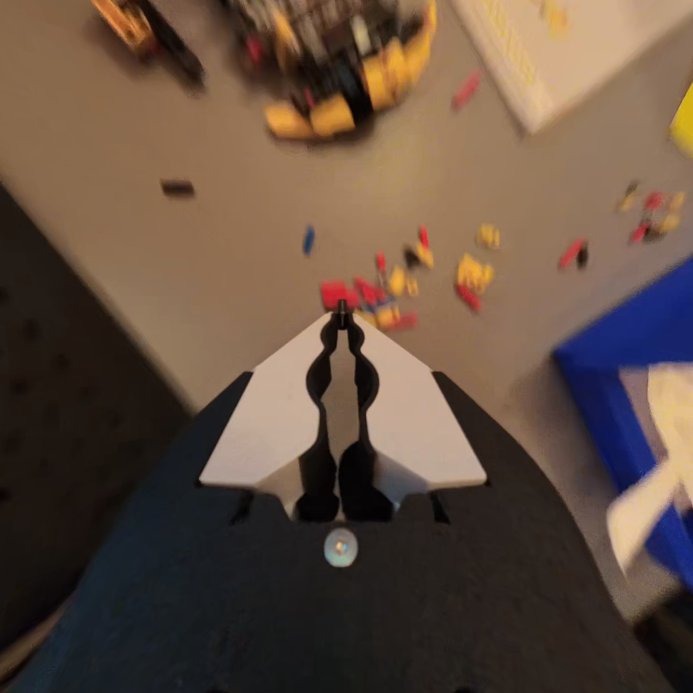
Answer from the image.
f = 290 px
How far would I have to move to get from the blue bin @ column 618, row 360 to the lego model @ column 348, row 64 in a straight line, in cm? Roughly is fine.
22 centimetres
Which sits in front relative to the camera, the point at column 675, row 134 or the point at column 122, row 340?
the point at column 122, row 340
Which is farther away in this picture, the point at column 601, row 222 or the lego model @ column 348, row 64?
the point at column 601, row 222
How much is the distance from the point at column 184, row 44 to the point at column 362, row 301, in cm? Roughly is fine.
17 centimetres
